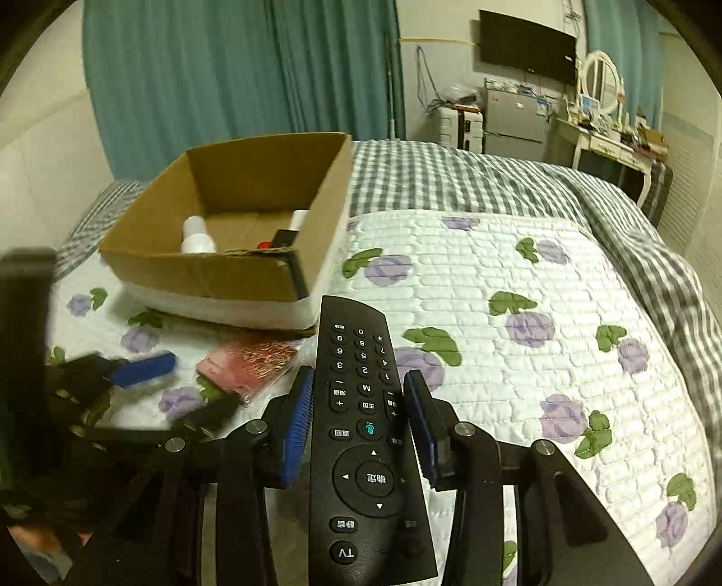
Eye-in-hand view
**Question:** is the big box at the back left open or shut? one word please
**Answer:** open

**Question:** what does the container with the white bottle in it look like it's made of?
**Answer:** brown cardboard

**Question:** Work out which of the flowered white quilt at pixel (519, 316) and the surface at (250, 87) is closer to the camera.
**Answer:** The flowered white quilt at pixel (519, 316) is nearer.

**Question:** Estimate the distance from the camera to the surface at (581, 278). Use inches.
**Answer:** 9.1in, roughly.

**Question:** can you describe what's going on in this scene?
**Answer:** a black gripper is holding a remote over a bed with a white quilt covered in purple flowers and green leaves. there's a box with a few things in it and a shiny red packet on the bed. behind it are teal curtains, a wall-mounted tv, a small fridge and a white dressing table with a mirror.

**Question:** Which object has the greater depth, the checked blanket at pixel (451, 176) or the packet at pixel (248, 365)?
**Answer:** Probably the checked blanket.

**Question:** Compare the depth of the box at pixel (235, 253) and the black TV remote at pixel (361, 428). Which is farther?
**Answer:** It would be the box.

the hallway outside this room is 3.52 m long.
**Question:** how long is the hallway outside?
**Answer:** the hallway outside is 3.52 m long.

